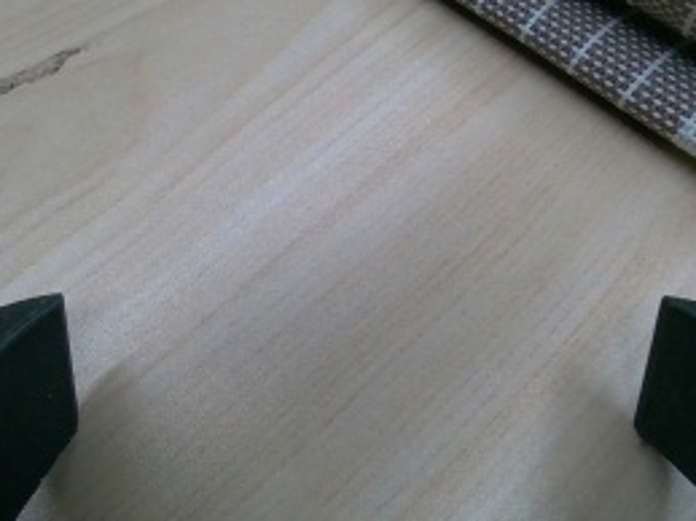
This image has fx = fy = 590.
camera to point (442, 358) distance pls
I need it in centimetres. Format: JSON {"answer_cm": 10.3}
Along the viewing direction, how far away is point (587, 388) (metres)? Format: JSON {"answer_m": 0.102}
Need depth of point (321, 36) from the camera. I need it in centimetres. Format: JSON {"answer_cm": 13.9}
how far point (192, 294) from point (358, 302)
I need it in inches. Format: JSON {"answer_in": 1.2}
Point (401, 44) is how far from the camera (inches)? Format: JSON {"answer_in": 5.5}
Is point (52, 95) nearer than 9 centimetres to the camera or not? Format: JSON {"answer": false}
